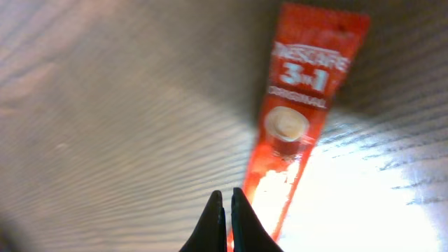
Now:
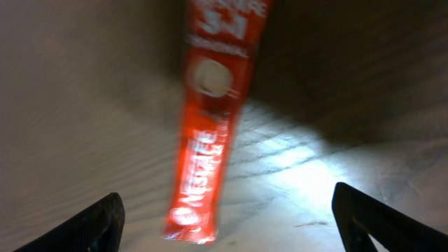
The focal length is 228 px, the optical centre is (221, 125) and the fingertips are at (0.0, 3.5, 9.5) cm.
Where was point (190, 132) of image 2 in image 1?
[260, 169]
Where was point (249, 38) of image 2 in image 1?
[328, 89]
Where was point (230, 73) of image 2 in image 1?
[305, 120]
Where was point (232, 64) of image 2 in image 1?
[308, 113]
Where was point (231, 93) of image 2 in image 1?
[304, 138]
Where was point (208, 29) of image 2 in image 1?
[288, 80]
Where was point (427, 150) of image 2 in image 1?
out of view
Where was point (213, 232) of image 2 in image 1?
out of view
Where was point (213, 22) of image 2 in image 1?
[294, 73]
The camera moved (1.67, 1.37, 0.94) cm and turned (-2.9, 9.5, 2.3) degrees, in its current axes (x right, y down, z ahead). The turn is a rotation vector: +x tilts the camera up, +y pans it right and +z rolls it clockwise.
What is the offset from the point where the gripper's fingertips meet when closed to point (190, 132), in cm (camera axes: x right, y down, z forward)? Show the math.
Match in image 1: (260, 169)
Lens distortion: small
Corrected for the turn = (260, 169) rotated by (2.9, -9.5, -2.3) degrees = (223, 156)
Disparity in x = 223 - 190 = 33 px
Pixels from centre = 223 - 221 = 2 px
Depth = (focal length · move right - pixels from centre · move ahead) / disparity = (228 · 1.67 - 2 · 0.94) / 33 = (380.76 - 1.88) / 33 = 378.88 / 33 = 11.5 cm
Right of the camera = (x - centre x) · depth / focal length = (190 - 221) · 11.5 / 228 = -1.6 cm
Down from the camera = (y - centre y) · depth / focal length = (132 - 125) · 11.5 / 228 = 0.4 cm
From the fingertips = (right, down, depth) - fingertips = (-1.6, 0.4, 11.5) - (0.0, 3.5, 9.5) = (-1.6, -3.1, 2.0) cm
Is that point where the fingertips would close? no
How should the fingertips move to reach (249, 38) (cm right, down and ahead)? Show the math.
Match in image 1: (328, 89)
Lens distortion: small
Corrected for the turn = (328, 89) rotated by (2.9, -9.5, -2.3) degrees = (284, 76)
Disparity in y = 76 - 38 = 38 px
Pixels from centre = 76 - 125 = -49 px
Depth = (focal length · move down - pixels from centre · move ahead) / disparity = (228 · 1.37 - (-49) · 0.94) / 38 = (312.36 - (-46.06)) / 38 = 358.42 / 38 = 9.4 cm
Right of the camera = (x - centre x) · depth / focal length = (249 - 221) · 9.4 / 228 = 1.2 cm
Down from the camera = (y - centre y) · depth / focal length = (38 - 125) · 9.4 / 228 = -3.6 cm
From the fingertips = (right, down, depth) - fingertips = (1.2, -3.6, 9.4) - (0.0, 3.5, 9.5) = (1.2, -7.1, -0.1) cm
Is that point where the fingertips would close? no
